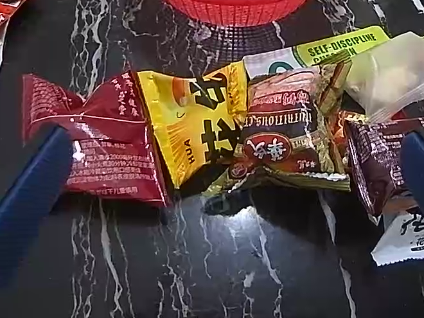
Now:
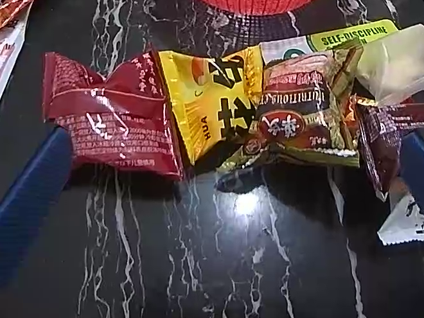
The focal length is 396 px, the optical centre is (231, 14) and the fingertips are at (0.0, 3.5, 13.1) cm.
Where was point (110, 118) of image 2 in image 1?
[90, 145]
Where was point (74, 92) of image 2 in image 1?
[52, 118]
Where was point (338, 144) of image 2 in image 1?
[327, 167]
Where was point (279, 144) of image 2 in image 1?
[265, 168]
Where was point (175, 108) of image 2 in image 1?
[157, 131]
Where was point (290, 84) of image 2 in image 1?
[276, 105]
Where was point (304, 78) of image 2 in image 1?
[290, 97]
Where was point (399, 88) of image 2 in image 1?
[391, 100]
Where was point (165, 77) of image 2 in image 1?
[145, 98]
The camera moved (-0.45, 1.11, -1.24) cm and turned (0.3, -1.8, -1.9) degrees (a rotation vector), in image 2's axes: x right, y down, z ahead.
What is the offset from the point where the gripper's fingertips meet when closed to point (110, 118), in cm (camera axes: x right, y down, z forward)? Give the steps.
In image 1: (90, 145)
Lens distortion: too large to triangulate
Depth by eye ≈ 21.7 cm
Right of the camera ≈ -7.0 cm
Down from the camera ≈ 6.1 cm
Offset = (right, down, depth) − fingertips = (-7.0, 6.1, 21.7) − (0.0, 3.5, 13.1) = (-7.0, 2.6, 8.6) cm
Between the fingers? no
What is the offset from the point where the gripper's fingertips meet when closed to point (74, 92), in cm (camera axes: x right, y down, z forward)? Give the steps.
In image 1: (52, 118)
Lens distortion: too large to triangulate
Depth by eye ≈ 22.2 cm
Right of the camera ≈ -9.5 cm
Down from the camera ≈ 4.7 cm
Offset = (right, down, depth) − fingertips = (-9.5, 4.7, 22.2) − (0.0, 3.5, 13.1) = (-9.5, 1.2, 9.1) cm
Between the fingers? no
